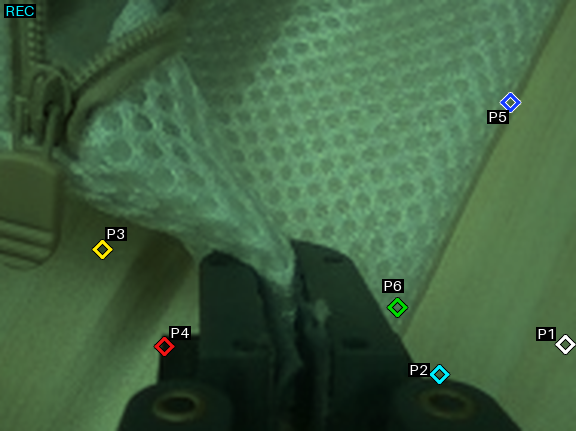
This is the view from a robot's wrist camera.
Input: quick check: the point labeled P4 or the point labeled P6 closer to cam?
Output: The point labeled P4
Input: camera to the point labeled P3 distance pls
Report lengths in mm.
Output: Approximately 121 millimeters
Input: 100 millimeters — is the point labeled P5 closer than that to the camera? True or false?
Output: False
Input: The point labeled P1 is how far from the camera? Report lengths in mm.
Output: Approximately 112 millimeters
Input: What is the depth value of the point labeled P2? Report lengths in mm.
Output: Approximately 110 millimeters
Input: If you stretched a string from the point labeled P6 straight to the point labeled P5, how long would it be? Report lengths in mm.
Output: Approximately 44 millimeters
